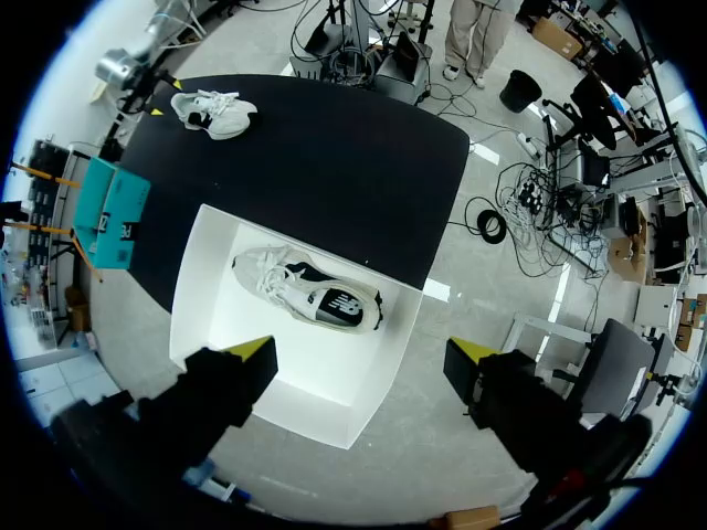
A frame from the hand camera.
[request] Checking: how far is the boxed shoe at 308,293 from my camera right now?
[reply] 35.1 cm
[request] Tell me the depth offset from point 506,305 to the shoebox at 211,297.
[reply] -74.5 cm
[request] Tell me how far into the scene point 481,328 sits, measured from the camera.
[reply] 117.8 cm
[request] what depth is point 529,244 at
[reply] 117.0 cm
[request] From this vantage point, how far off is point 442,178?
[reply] 44.4 cm
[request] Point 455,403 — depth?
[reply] 117.1 cm
